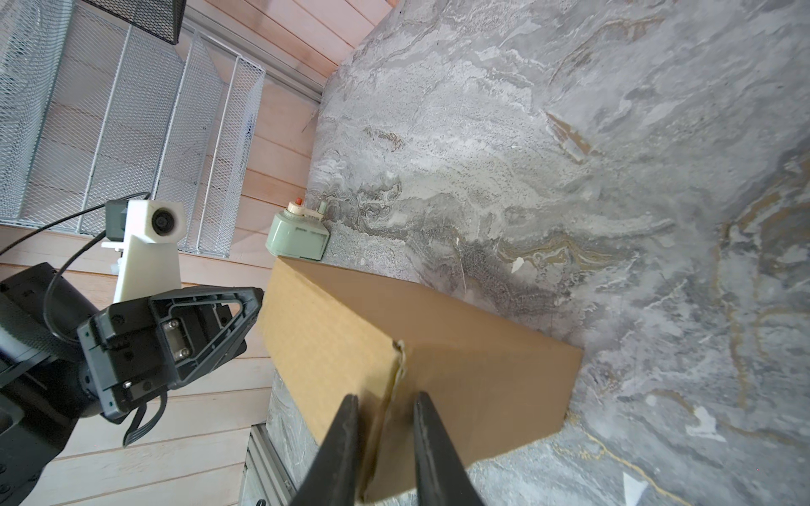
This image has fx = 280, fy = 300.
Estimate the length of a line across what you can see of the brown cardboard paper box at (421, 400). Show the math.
Real span ~ 15.7 cm
Edges: (271, 357), (543, 436)
Span in the image = sqrt((543 - 271)**2 + (436 - 357)**2) = 283 px
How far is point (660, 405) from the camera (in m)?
0.15
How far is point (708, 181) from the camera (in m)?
0.15
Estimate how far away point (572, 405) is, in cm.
17.6
